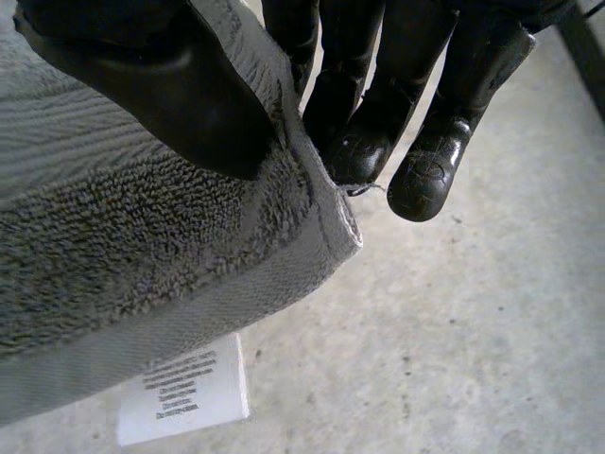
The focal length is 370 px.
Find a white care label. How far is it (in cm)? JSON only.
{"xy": [184, 390], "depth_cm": 51.2}
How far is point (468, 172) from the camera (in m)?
0.827
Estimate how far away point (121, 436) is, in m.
0.472
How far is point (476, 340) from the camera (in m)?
0.698
